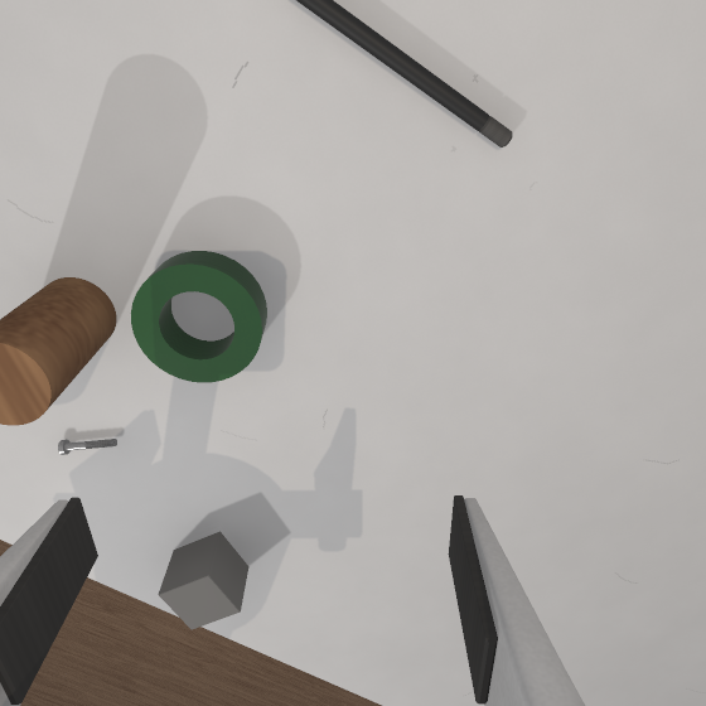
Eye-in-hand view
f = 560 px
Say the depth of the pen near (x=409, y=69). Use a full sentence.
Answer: From the viewpoint of this photo, the pen near (x=409, y=69) is 8.1 in away.
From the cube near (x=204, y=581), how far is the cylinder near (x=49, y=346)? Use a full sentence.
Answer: The segment joining the cube near (x=204, y=581) and the cylinder near (x=49, y=346) has a length of 6.1 in.
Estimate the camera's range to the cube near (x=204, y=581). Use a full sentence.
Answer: The estimated depth of the cube near (x=204, y=581) from the camera is 11.4 in.
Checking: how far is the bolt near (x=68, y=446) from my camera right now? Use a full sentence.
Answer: The camera depth at the bolt near (x=68, y=446) is 11.1 in.
